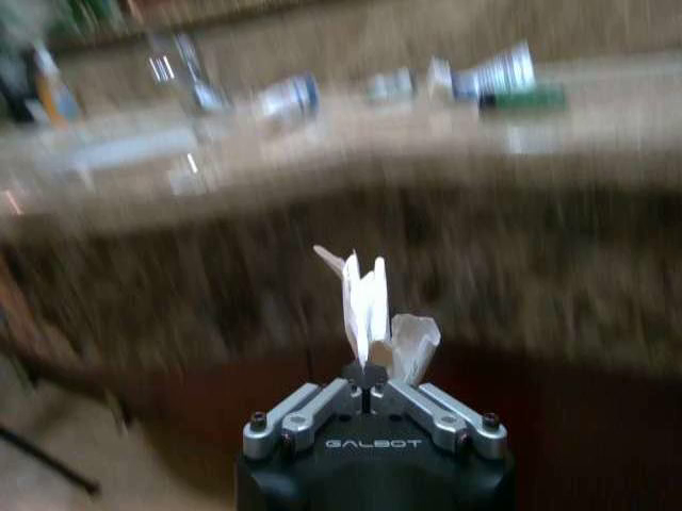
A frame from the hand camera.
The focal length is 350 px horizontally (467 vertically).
### Tell me the distance between the camera and the spot at pixel [55, 309]. (Unit: cm)
45.4

### What's the depth to the spot at pixel [239, 320], in cm?
47.0

### distance from the spot at pixel [169, 265] to the spot at pixel [239, 320], in cm?
10.2

